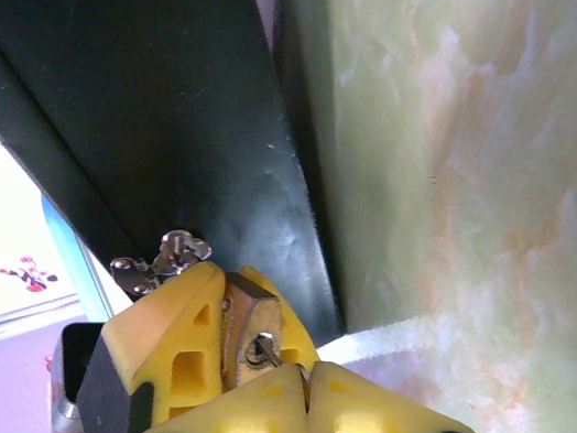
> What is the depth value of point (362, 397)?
75 mm
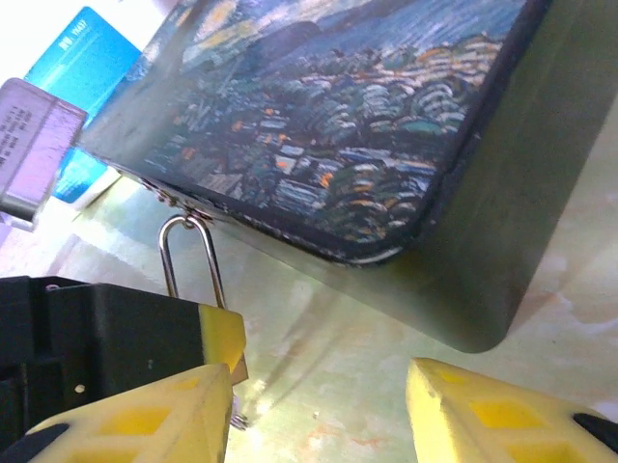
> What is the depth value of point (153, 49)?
234 mm
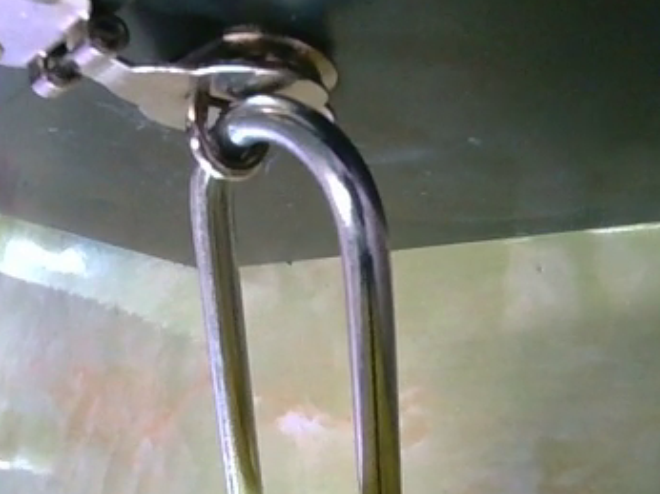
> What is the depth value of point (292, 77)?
68 mm
